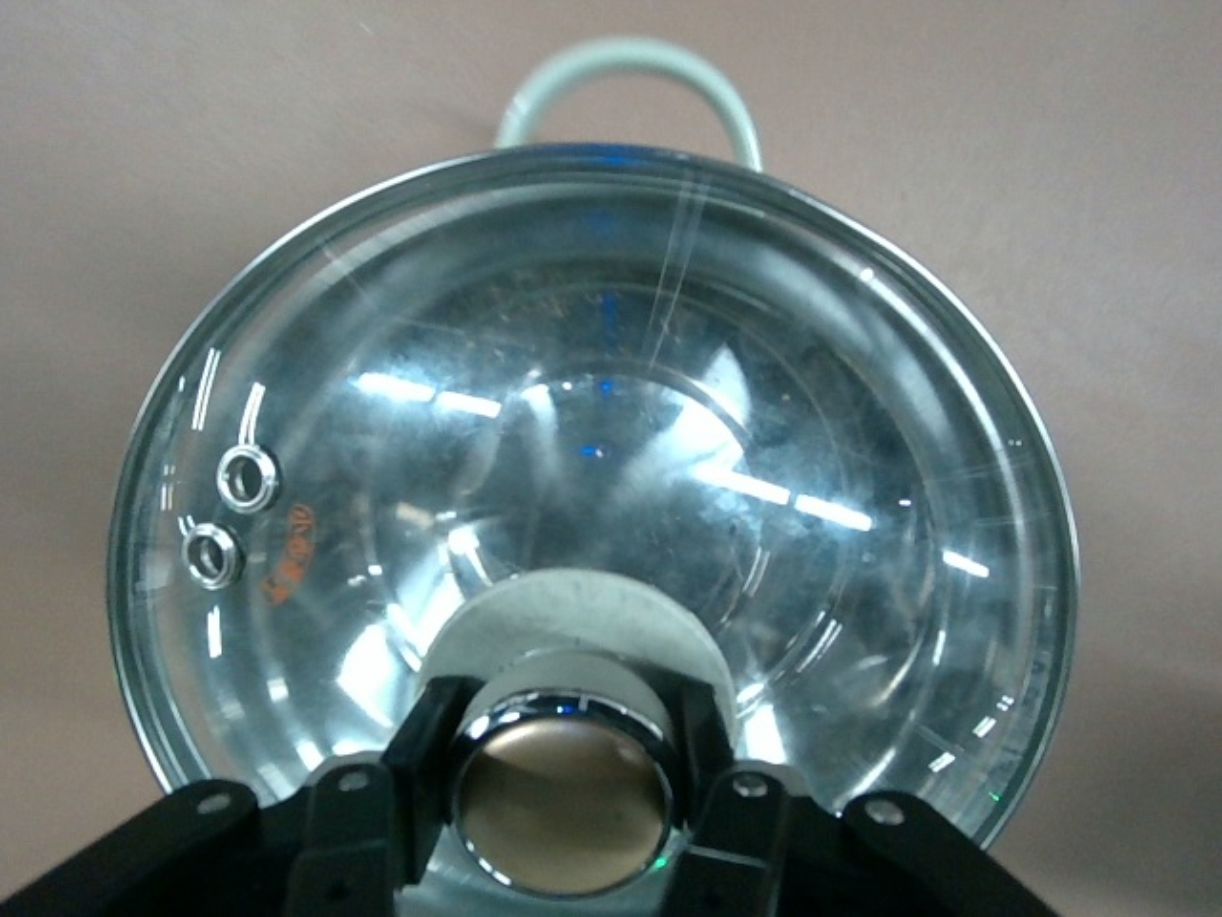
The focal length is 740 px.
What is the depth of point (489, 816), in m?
0.131
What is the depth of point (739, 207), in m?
0.171
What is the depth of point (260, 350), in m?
0.183
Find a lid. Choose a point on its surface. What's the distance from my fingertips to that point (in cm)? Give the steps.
Where the fingertips would meet: at (570, 746), depth ≈ 16.4 cm
Lid: at (625, 362), depth ≈ 19.8 cm
Forward = object depth - fingertip depth = 19.8 - 16.4 = 3.4 cm
Right of the fingertips ≈ 1.3 cm
Down from the fingertips ≈ -9.0 cm
Straight-line distance = sqrt(forward^2 + right^2 + down^2) = sqrt(3.4^2 + 1.3^2 + (-9.0)^2) = 9.7 cm
